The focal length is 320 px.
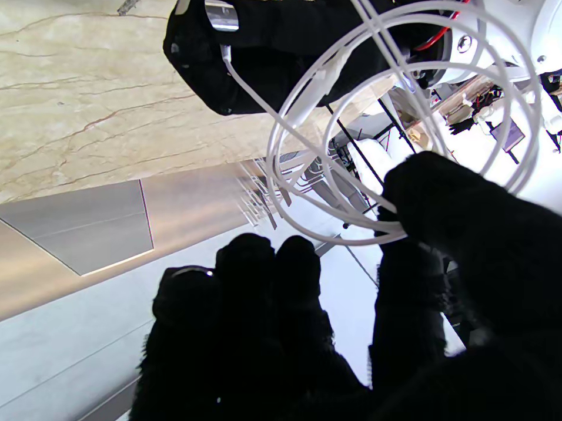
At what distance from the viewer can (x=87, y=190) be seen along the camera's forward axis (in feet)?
1.721

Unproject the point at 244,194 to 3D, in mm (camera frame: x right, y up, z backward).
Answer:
(-88, 42, -831)

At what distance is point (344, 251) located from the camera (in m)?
1.059

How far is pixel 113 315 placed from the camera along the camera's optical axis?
0.487 metres

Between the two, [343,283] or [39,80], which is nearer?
[39,80]

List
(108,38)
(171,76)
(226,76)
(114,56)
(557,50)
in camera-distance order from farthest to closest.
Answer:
(171,76) > (114,56) > (108,38) > (557,50) > (226,76)

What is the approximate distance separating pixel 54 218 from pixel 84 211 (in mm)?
41

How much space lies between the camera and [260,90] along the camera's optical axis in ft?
0.614

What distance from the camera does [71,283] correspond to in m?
0.475

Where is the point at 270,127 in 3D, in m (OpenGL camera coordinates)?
(-0.020, 0.173, -0.678)

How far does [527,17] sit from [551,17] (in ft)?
0.050

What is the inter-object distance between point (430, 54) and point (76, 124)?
36.1 cm

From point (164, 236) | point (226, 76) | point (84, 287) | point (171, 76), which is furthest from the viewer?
point (164, 236)

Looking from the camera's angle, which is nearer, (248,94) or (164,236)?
(248,94)

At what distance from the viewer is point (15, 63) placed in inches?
10.79

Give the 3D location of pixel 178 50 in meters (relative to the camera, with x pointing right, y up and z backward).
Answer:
(-0.049, 0.077, -0.161)

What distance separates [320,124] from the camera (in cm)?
83.6

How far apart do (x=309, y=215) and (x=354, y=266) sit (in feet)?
0.752

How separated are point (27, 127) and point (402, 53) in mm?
355

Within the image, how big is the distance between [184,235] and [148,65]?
0.354 meters

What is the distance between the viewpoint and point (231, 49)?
0.176 meters

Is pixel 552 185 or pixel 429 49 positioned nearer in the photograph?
pixel 429 49

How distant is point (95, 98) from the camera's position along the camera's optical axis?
352 mm
